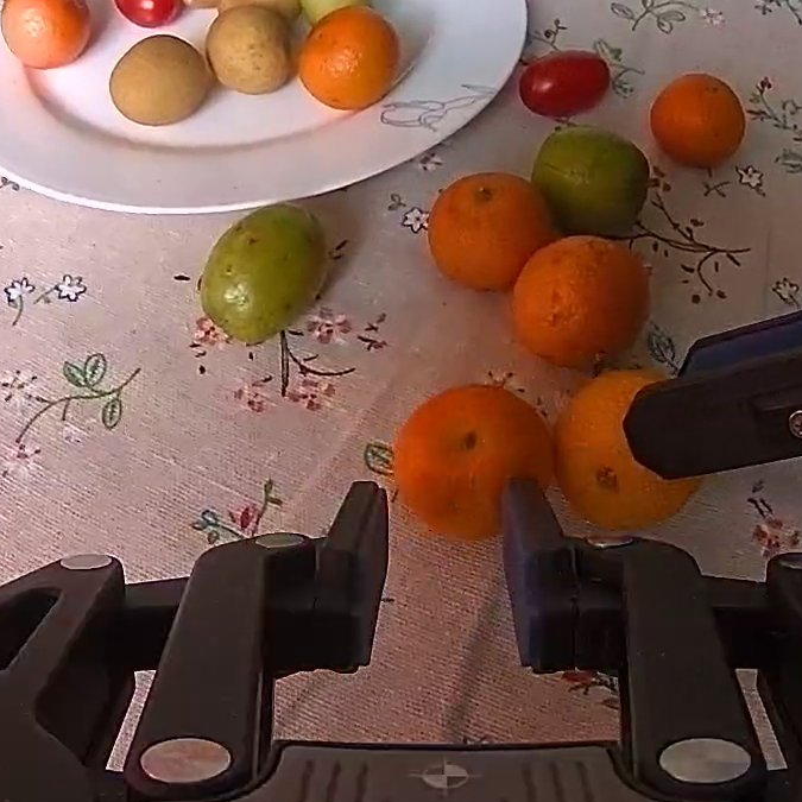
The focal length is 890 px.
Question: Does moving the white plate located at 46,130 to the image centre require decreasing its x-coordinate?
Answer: No

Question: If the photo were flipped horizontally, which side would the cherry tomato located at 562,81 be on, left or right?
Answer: Left

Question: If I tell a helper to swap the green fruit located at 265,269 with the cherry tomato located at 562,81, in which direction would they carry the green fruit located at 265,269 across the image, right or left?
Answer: Right

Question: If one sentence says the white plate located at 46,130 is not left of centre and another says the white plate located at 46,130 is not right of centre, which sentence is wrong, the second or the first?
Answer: The first

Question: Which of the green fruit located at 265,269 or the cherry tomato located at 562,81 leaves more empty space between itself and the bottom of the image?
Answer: The cherry tomato

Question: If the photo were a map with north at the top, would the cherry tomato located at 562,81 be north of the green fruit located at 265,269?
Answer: Yes

